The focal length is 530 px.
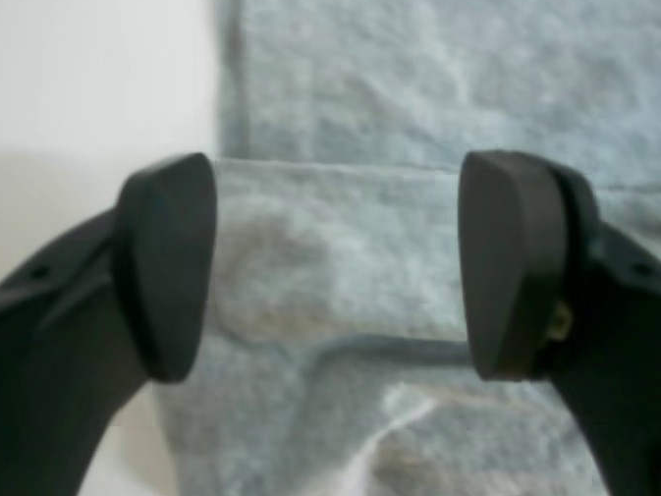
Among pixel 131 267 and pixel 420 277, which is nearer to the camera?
pixel 131 267

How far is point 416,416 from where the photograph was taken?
173 millimetres

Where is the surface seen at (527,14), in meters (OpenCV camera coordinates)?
(0.059, -0.070, 0.153)

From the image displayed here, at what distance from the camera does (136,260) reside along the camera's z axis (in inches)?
3.36

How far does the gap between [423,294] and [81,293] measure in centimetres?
10.8

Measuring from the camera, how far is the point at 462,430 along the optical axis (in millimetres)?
170

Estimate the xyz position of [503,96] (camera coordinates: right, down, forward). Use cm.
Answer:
(5.3, -4.6, 15.8)

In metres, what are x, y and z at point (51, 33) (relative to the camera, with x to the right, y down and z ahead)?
(-0.104, -0.080, 0.199)

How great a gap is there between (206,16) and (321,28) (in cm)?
4.2

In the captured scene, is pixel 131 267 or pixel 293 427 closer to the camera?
pixel 131 267

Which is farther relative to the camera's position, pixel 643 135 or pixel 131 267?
pixel 643 135

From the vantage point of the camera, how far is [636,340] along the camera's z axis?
71 mm

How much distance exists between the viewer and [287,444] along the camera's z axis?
0.599 feet

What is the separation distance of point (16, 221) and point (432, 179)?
0.17 meters

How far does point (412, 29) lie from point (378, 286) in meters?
0.08

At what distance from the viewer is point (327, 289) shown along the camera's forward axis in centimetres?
16.6

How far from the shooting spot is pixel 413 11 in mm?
160

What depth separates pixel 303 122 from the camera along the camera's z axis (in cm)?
17.3

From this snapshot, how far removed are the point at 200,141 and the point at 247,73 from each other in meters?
0.03

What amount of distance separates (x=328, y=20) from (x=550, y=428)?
14.5 centimetres

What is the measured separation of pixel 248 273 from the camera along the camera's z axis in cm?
17.4
